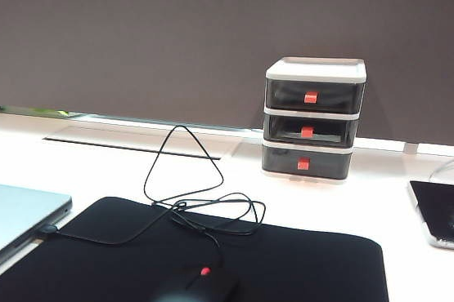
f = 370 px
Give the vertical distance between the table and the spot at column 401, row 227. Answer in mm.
0 millimetres.

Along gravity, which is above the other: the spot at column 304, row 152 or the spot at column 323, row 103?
The spot at column 323, row 103.

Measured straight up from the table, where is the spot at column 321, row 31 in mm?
194 millimetres.

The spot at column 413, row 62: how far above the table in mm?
152 millimetres.

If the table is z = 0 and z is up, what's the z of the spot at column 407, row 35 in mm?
190 millimetres.

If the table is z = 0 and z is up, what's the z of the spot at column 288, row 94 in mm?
124 millimetres.

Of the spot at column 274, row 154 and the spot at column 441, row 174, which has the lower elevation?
The spot at column 441, row 174.

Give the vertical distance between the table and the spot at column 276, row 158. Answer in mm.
29 millimetres.

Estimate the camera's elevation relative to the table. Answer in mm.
239 millimetres.

